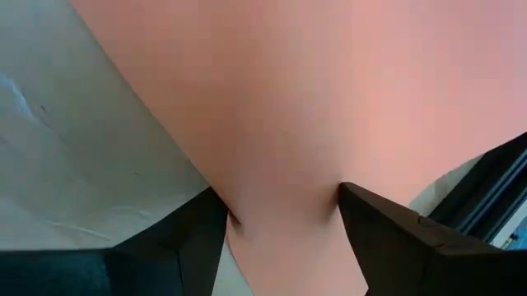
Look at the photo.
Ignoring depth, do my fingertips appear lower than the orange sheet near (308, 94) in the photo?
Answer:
yes
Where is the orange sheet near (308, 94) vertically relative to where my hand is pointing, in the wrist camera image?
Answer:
up by 0.039 m
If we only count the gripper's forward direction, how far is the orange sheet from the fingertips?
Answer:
0.010 m
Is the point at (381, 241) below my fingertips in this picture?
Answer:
yes
